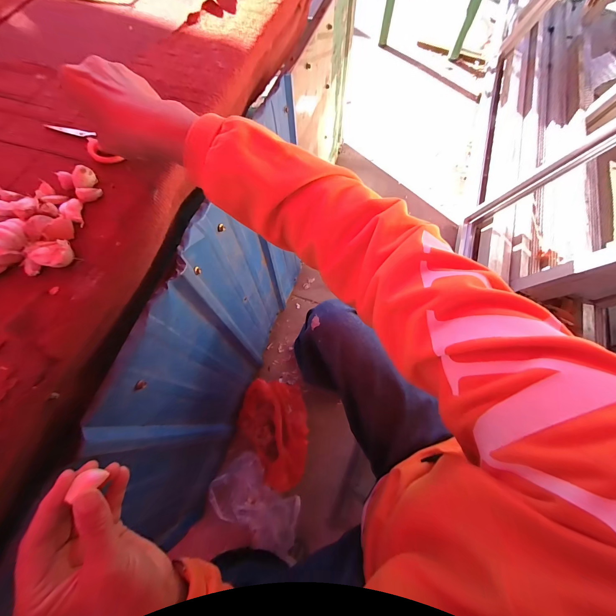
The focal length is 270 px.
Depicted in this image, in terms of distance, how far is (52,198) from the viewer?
0.295m

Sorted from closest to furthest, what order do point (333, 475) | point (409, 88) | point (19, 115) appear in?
point (19, 115)
point (333, 475)
point (409, 88)

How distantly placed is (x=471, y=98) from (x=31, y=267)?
201.5 centimetres

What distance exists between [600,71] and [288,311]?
2.192 meters

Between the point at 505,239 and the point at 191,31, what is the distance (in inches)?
46.25

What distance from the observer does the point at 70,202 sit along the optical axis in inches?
11.93

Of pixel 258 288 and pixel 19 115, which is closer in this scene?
pixel 19 115

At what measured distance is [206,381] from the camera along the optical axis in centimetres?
56.0

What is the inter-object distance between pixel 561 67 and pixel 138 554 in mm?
2482

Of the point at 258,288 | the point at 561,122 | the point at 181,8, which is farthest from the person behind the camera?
the point at 561,122

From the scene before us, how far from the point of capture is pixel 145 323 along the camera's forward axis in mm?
338

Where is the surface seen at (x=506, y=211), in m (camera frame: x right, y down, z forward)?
(0.839, -0.408, 1.154)

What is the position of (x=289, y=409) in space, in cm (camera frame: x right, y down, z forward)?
(-5.6, 31.4, 84.3)

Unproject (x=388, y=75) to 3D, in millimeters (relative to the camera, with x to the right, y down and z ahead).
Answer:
(477, -1382, 1622)

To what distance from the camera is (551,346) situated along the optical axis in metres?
0.144

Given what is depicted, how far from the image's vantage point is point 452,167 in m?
1.343

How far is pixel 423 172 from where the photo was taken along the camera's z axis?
4.524ft

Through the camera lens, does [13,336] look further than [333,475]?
No

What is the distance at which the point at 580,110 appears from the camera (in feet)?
4.316

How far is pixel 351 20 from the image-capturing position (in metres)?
0.887

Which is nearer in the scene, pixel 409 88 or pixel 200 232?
pixel 200 232

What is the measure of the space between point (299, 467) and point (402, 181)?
4.367 feet

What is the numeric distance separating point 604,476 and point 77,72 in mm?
454
